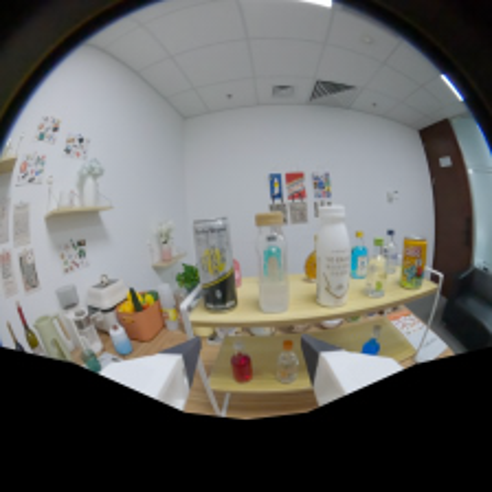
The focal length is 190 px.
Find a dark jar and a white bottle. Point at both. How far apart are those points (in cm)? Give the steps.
Dark jar: pixel (216, 264), depth ≈ 27.1 cm
White bottle: pixel (332, 258), depth ≈ 24.8 cm
Offset in the image plane ≈ 16.3 cm
Depth offset = 27.1 - 24.8 = 2.3 cm
Straight-line distance = √(offset in the image plane² + depth offset²) = √(16.3² + 2.3²) = 16.5 cm
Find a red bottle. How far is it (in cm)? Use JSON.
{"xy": [242, 365], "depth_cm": 30.1}
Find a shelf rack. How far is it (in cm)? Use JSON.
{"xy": [330, 312], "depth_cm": 24.5}
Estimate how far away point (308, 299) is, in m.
0.300
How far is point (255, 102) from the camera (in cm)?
175.9
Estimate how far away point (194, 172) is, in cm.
206.0
